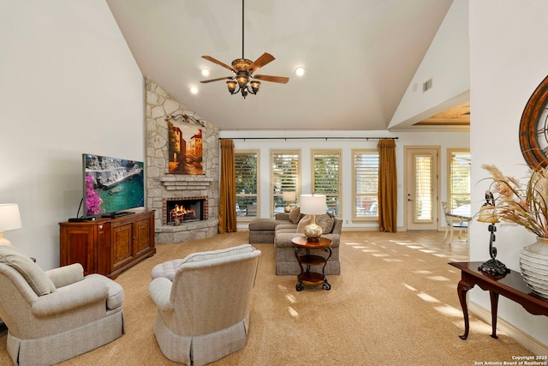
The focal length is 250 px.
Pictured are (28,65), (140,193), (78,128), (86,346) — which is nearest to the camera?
(86,346)

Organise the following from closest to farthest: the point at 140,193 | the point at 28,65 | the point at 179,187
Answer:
the point at 28,65
the point at 140,193
the point at 179,187

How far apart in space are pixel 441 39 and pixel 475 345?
450cm

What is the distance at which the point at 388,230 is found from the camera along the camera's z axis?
6578mm

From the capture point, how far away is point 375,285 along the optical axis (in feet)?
10.9

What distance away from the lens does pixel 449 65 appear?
4.02 meters

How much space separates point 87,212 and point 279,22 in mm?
4151

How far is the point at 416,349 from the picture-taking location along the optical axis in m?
2.04

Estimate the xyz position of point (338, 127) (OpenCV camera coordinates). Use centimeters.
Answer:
(173, -149, 669)

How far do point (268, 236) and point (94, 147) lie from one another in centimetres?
357

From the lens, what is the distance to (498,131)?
7.60ft

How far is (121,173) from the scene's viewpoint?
12.9 feet

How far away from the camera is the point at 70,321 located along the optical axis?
1.96m

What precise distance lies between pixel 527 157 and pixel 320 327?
2282 millimetres

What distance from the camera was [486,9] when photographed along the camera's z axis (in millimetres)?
2418

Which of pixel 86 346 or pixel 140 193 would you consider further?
pixel 140 193

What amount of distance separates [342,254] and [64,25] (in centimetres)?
562

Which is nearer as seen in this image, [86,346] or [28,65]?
[86,346]

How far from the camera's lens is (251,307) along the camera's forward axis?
2729 millimetres

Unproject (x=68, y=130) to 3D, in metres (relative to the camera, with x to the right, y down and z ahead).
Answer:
(-2.89, -0.74, 3.51)

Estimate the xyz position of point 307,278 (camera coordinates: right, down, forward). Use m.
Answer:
(0.44, 1.23, 3.22)

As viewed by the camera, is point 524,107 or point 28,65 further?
point 28,65

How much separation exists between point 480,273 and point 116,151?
5.31 meters
